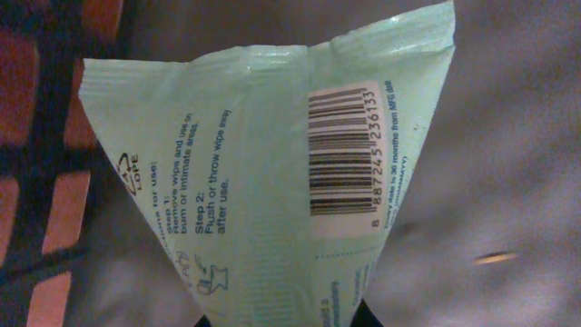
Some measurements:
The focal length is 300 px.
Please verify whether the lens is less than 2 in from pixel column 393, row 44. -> Nope
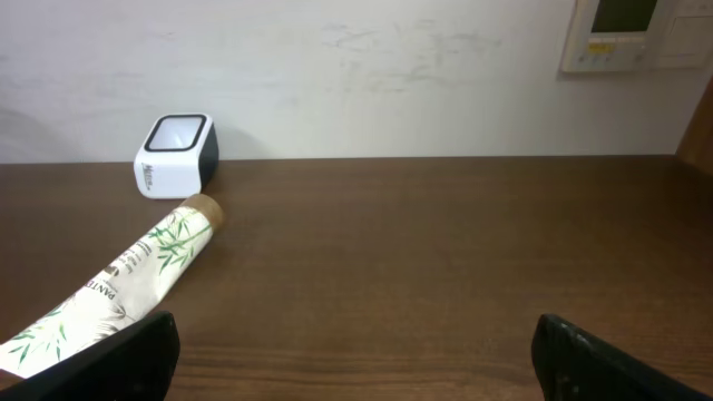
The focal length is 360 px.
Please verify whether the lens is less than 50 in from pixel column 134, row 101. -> Yep
